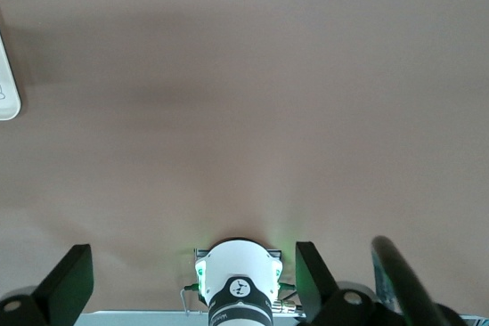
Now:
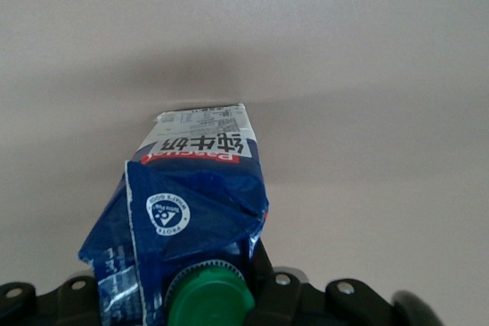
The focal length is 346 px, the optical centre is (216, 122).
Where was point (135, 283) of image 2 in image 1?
moved
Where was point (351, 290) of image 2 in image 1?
on the gripper
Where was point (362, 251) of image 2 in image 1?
[376, 98]
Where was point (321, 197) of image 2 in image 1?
[360, 59]
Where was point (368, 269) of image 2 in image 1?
[376, 110]
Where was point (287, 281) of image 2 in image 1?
on the gripper
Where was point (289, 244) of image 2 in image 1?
[335, 88]
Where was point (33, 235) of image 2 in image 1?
[181, 62]
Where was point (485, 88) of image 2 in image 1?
[468, 4]
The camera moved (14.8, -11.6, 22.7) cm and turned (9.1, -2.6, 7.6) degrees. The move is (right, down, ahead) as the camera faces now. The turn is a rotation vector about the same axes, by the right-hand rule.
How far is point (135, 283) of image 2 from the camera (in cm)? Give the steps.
In image 1: it moved, so can't triangulate
Estimated depth ≈ 11.9 cm
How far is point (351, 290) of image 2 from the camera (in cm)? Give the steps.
In image 1: it moves with the camera, so can't triangulate
Estimated depth ≈ 10.5 cm
